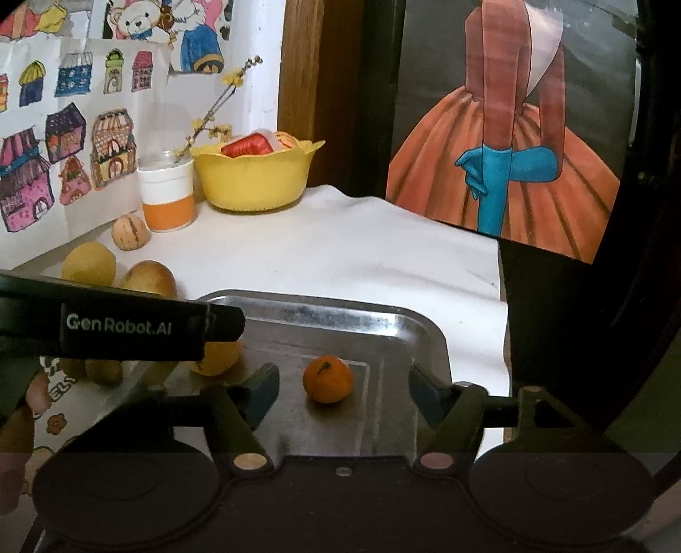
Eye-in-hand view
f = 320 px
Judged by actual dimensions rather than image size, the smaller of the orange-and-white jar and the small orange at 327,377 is the small orange.
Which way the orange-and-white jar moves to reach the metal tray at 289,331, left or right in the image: right.
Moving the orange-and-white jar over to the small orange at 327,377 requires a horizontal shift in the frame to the right.
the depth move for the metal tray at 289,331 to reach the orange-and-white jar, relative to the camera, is farther
